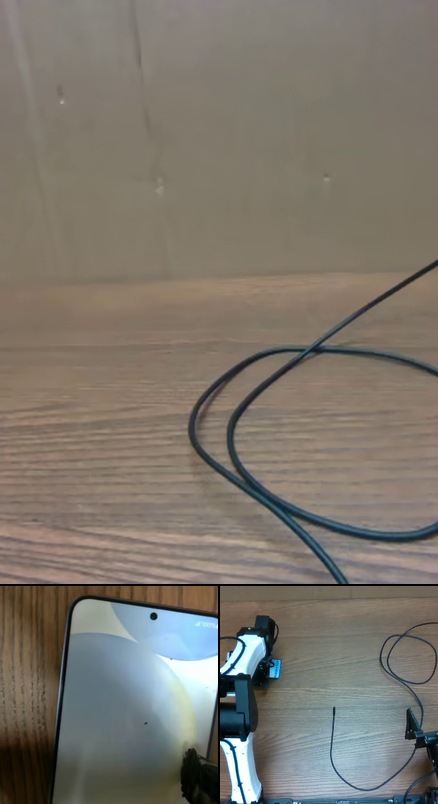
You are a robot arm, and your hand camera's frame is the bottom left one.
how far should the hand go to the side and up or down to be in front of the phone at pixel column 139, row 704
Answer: Right by 26 mm, up by 21 mm
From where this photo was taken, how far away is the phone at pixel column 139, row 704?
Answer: Roughly 104 mm
